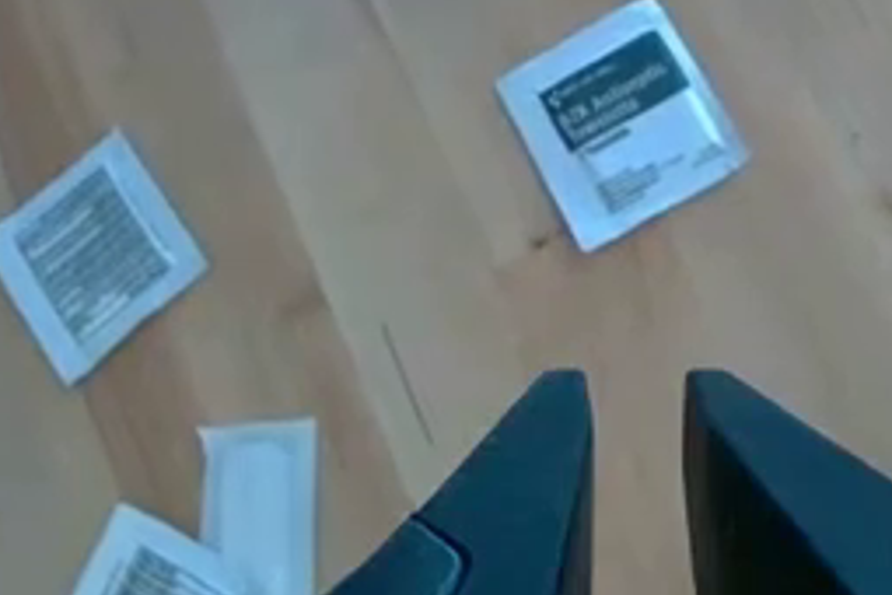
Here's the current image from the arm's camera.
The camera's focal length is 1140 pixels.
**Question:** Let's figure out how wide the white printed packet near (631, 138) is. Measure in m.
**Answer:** It measures about 0.05 m.

